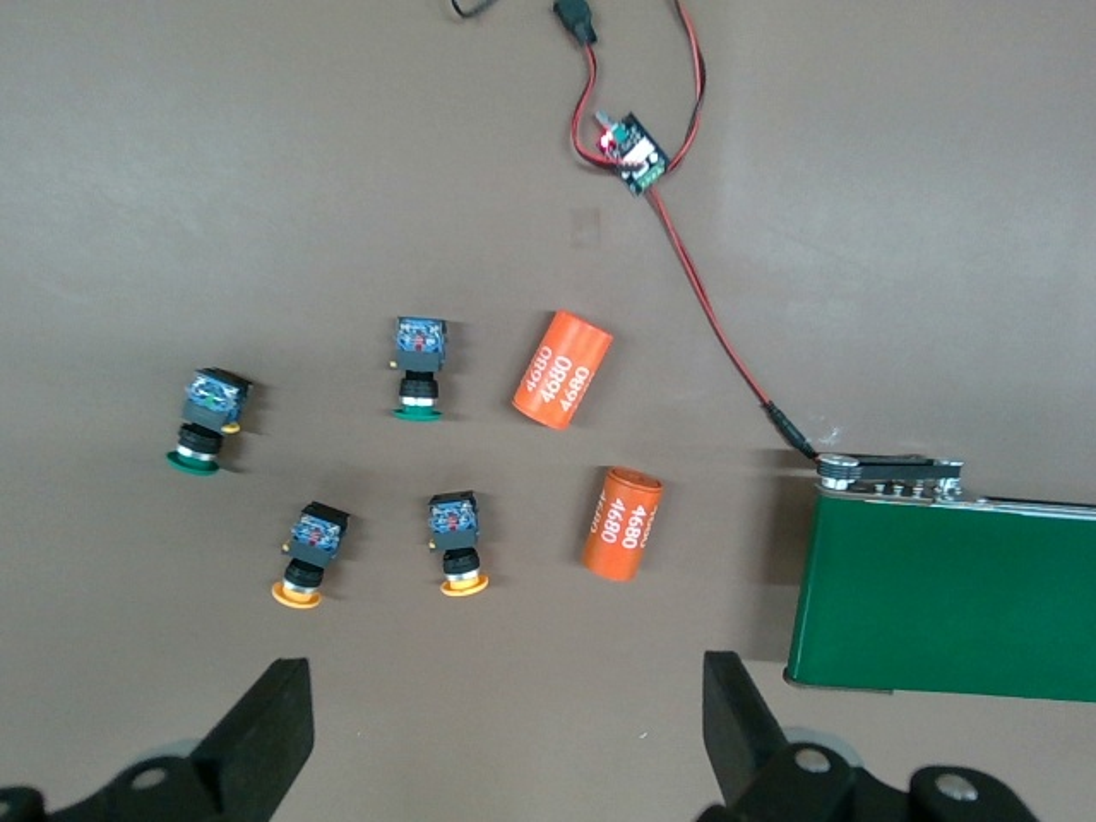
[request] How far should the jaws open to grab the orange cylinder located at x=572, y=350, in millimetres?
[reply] 44
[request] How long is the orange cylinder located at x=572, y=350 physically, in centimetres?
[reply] 8.0
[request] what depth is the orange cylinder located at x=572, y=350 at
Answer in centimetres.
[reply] 48.2
